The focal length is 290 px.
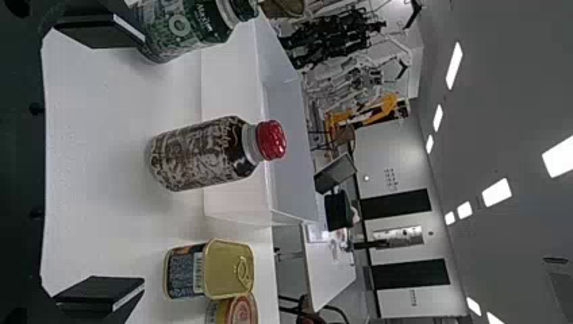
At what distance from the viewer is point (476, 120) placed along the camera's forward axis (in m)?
4.897

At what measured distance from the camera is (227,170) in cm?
26.8

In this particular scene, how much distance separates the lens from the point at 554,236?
3.264 m

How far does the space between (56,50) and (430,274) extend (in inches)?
377.47

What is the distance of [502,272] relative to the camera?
16.413ft

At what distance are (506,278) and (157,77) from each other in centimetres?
625.0

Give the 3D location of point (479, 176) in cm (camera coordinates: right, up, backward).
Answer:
(341.7, -28.3, -529.7)

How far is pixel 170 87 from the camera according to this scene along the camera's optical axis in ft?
1.155

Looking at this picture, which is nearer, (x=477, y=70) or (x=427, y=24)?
(x=477, y=70)

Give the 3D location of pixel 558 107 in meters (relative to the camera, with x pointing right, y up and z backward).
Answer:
(2.566, 0.512, -2.793)

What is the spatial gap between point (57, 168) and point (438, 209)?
9298mm

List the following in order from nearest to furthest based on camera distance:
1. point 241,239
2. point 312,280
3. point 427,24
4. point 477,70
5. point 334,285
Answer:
point 241,239 < point 312,280 < point 334,285 < point 477,70 < point 427,24

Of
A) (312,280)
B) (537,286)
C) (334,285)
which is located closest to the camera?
(312,280)

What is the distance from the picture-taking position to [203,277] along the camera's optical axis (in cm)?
26.4

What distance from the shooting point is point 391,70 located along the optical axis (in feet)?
13.729

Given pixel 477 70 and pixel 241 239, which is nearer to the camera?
pixel 241 239

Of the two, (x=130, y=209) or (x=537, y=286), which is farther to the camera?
(x=537, y=286)

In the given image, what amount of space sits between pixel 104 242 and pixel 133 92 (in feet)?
0.481

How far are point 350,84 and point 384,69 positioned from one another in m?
0.513

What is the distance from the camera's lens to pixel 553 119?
9.529 ft

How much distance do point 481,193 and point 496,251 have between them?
1.034m

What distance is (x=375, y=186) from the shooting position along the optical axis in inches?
339.19

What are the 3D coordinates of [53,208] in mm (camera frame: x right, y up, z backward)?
(-159, -32, -194)
